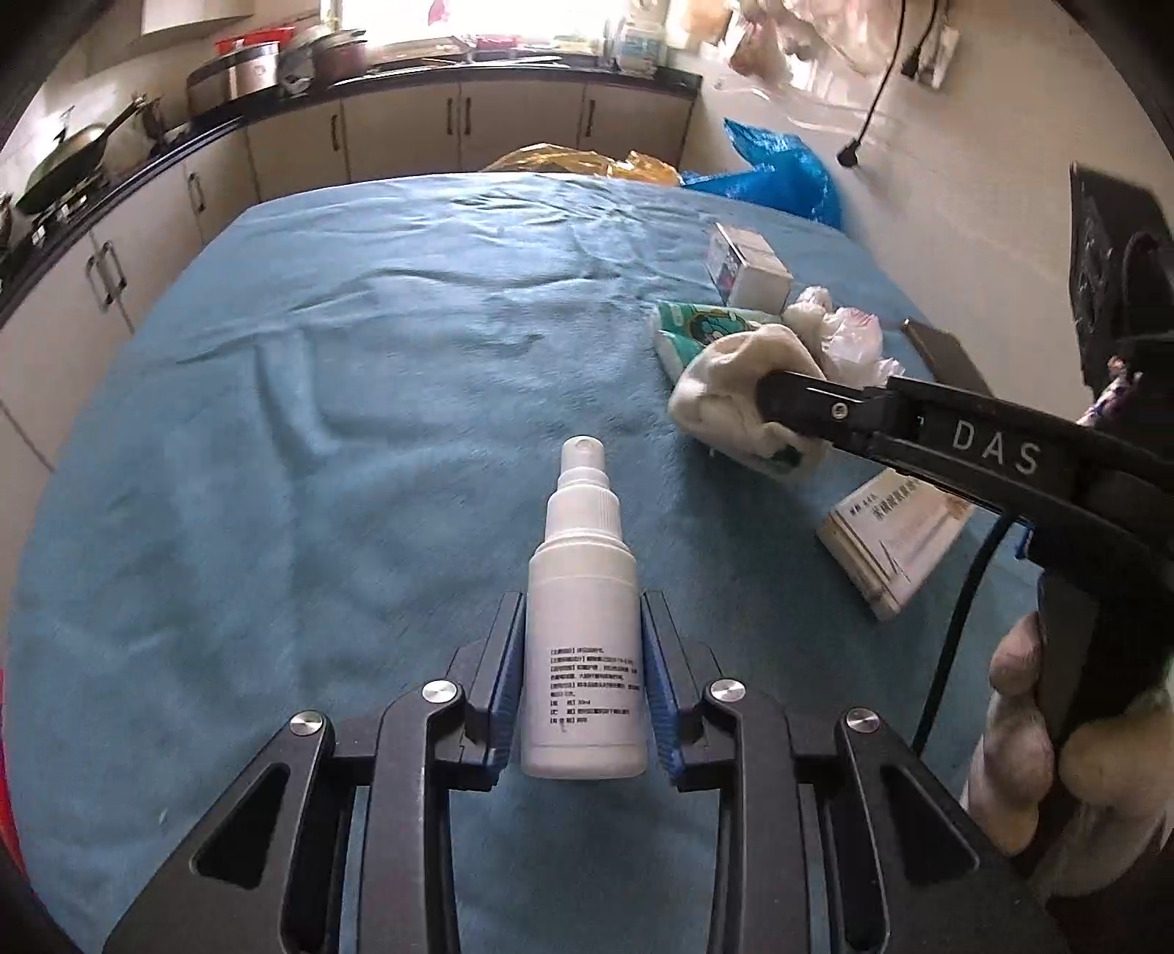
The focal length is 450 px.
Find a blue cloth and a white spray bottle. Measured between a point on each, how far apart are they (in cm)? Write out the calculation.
Blue cloth: pixel (299, 488), depth ≈ 15.1 cm
White spray bottle: pixel (585, 674), depth ≈ 9.4 cm
Difference in the image plane ≈ 11.8 cm
Depth difference = 15.1 − 9.4 = 5.7 cm
Straight-line distance = √(difference in the image plane² + depth difference²) = √(11.8² + 5.7²) = 13.1 cm
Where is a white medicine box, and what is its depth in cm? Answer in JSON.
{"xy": [743, 266], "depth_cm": 23.1}
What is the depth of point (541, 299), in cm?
23.6
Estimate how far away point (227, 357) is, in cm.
18.6
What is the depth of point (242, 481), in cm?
14.8
